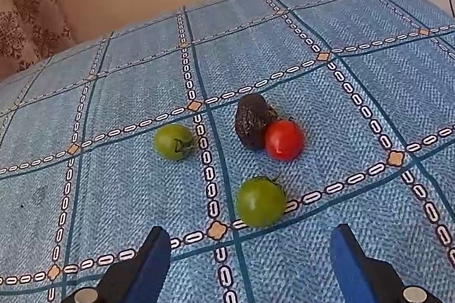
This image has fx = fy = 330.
Input: Which is it in the photo: is the small red tomato at [284, 138] up or down from the green tomato at [260, 200]?
Output: Up.
Input: Quick one: the green tomato at [260, 200] wider than 6.2 cm?
Output: No.
Input: From this view, does the small red tomato at [284, 138] appear narrower than 4 cm?
Output: Yes.
